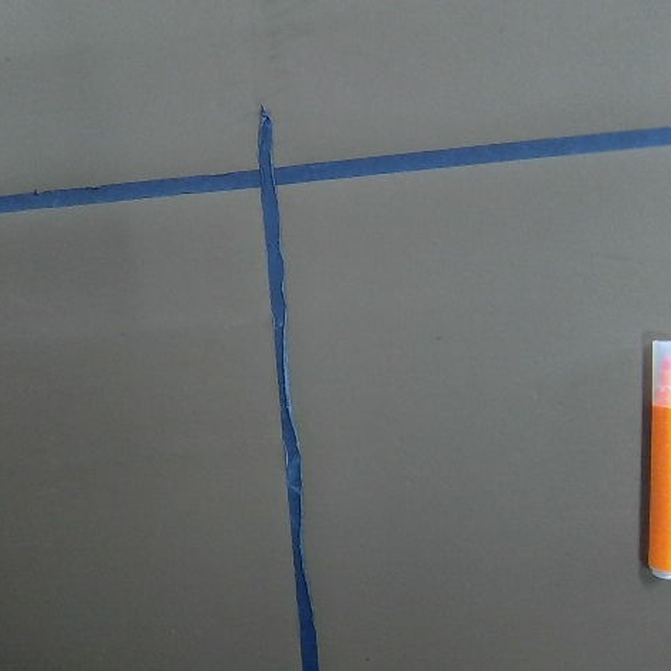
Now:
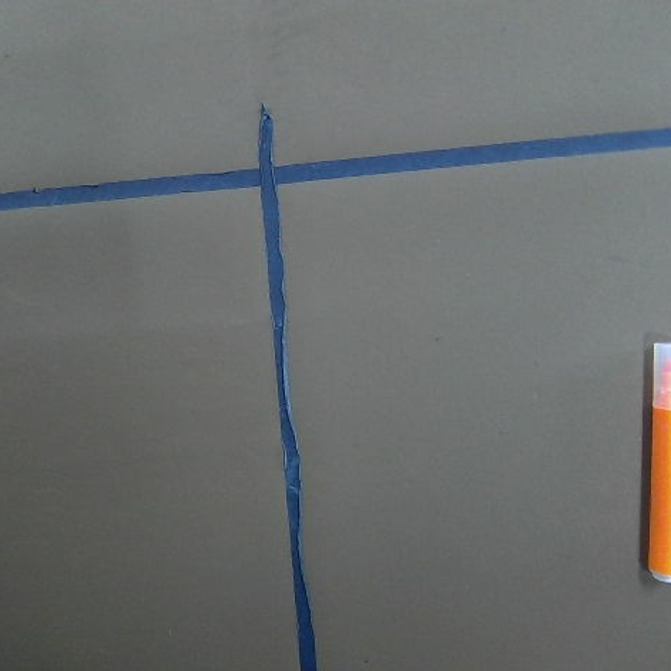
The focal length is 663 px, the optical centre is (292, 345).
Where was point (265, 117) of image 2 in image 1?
[265, 118]
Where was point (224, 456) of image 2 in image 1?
[225, 456]
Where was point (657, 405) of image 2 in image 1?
[656, 402]
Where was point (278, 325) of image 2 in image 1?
[279, 325]
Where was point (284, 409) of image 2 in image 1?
[285, 409]
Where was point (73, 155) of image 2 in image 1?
[73, 158]
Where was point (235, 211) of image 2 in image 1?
[235, 212]
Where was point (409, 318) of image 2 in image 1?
[409, 317]
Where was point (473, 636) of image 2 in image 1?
[475, 633]
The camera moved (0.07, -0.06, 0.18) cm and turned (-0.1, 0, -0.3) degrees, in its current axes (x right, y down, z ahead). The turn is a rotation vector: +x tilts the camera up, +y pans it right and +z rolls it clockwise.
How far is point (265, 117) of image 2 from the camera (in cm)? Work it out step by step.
Match in image 1: (265, 118)
Lens distortion: small
Without the rotation = (265, 118) rotated by (0.1, 0, 0.3) degrees = (266, 117)
Disparity in x = 266 - 265 = 1 px, too small to triangulate
Depth by eye ≈ 37.2 cm
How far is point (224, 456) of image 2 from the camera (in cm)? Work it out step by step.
Match in image 1: (225, 456)
Lens distortion: small
Without the rotation = (225, 456) rotated by (0.1, 0, 0.3) degrees = (224, 454)
Disparity in y = 454 - 456 = -2 px, too small to triangulate
Depth by eye ≈ 39.0 cm
